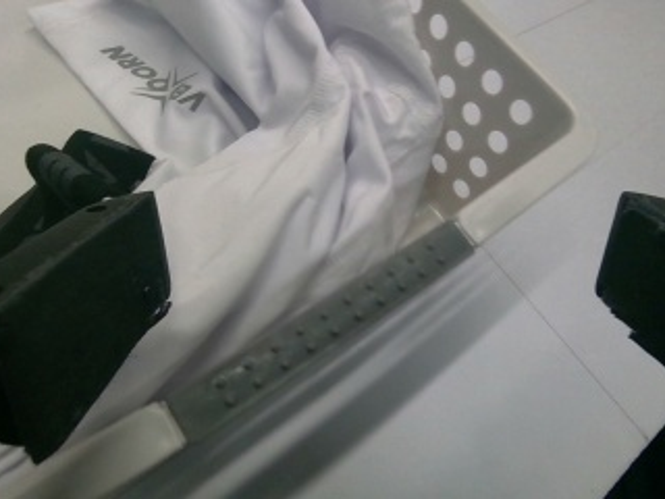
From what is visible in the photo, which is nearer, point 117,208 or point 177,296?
point 117,208

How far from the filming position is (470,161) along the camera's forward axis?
0.592ft

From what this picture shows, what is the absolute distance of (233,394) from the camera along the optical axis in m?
0.089

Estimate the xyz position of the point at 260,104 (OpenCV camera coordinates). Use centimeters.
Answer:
(-3.1, -6.2, 19.4)

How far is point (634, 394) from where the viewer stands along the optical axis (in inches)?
7.42

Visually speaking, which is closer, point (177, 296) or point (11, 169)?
point (177, 296)

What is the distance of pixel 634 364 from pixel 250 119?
0.204 meters

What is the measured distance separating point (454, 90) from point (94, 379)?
0.153 meters

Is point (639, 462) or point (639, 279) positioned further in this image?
point (639, 462)

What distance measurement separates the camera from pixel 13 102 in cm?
20.9

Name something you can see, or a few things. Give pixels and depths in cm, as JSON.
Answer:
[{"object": "white garment", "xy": [294, 165], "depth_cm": 14.2}]

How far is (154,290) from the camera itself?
0.086m

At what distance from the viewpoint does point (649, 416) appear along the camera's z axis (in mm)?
185

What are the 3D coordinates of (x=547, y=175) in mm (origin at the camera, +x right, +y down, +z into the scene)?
(61, -21, 124)

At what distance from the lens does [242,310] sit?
0.125 m

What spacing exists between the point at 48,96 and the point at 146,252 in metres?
0.177

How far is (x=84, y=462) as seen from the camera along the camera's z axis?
0.074 m

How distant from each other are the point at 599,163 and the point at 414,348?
154mm
